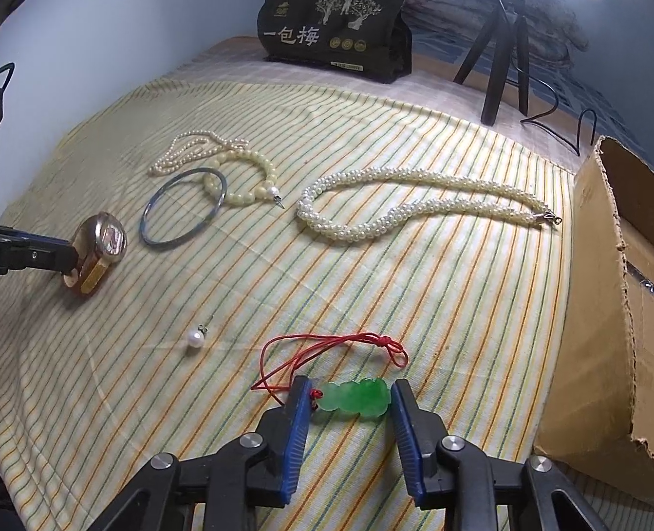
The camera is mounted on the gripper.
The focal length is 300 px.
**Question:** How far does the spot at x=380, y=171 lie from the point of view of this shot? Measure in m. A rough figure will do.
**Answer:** 0.19 metres

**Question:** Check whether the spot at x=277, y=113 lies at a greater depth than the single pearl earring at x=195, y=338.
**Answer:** yep

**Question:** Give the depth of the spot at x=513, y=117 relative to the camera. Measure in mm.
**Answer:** 289 millimetres

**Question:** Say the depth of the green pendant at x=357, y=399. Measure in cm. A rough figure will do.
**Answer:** 11 centimetres

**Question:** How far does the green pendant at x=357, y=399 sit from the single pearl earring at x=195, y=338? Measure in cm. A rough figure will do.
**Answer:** 8 centimetres

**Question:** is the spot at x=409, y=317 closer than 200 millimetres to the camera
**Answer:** yep

